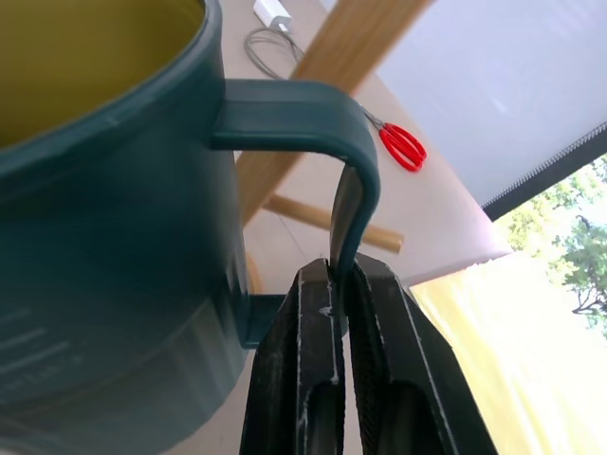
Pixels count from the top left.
Q: Check which of the surface at x=318, y=143 and the surface at x=517, y=425 is farther from the camera. Answer in JSON.
A: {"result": "surface at x=517, y=425"}
Q: What depth would a depth sensor at the camera report for the surface at x=416, y=330, in m? Answer in JSON.
A: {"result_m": 0.066}
Q: Camera distance of the surface at x=482, y=301, in m? Answer in JSON.
A: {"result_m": 0.386}
Q: Straight-line distance, the surface at x=482, y=301 to the surface at x=318, y=143, in m? Answer in JSON.
A: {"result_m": 0.384}
Q: Of the two, the surface at x=469, y=241 and the surface at x=527, y=440, which one is farther back? Answer in JSON.
A: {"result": "surface at x=469, y=241"}
Q: Estimate the camera's range to the surface at x=221, y=95. (in m) Answer in JSON.
A: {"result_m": 0.067}
Q: How far are the surface at x=527, y=440 and the surface at x=221, y=95 from each other, in m? Answer in JSON.
A: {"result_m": 0.367}
